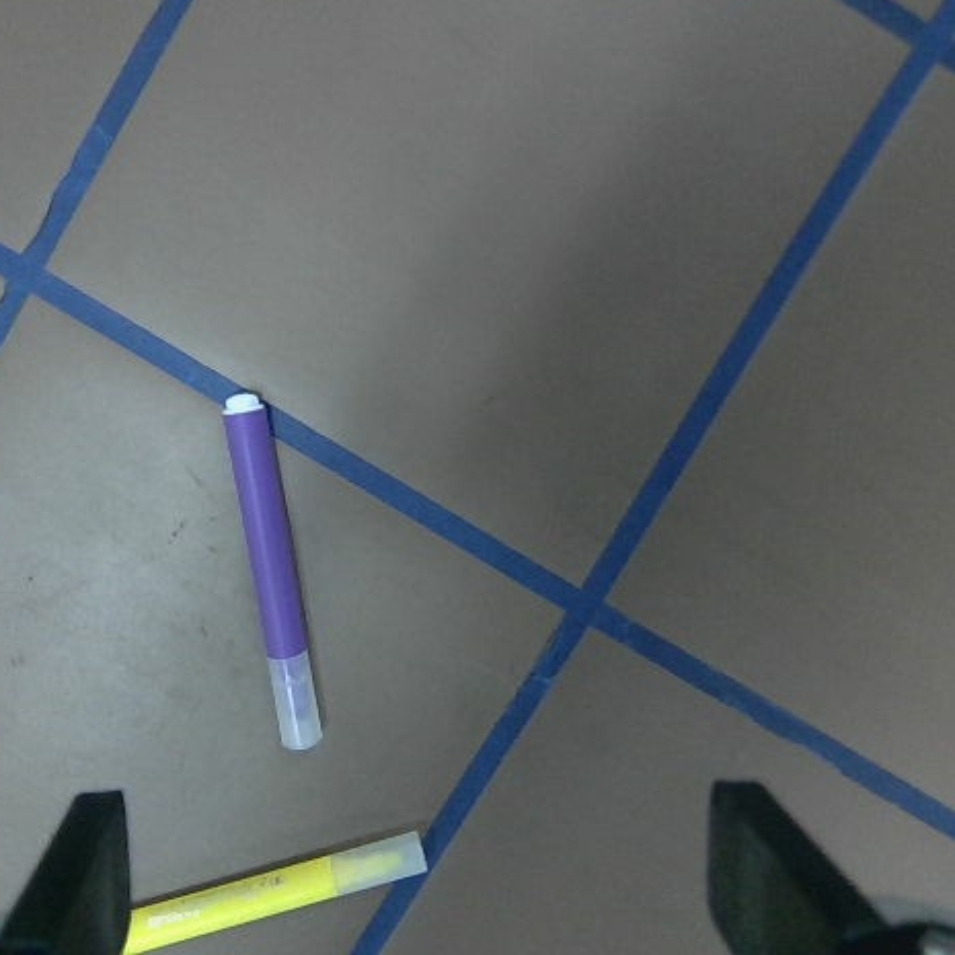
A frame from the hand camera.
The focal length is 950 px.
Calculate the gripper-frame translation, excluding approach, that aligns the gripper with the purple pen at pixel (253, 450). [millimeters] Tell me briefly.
Go 45 millimetres left and 42 millimetres up.
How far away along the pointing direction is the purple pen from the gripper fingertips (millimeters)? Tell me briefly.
Close to 190 millimetres.
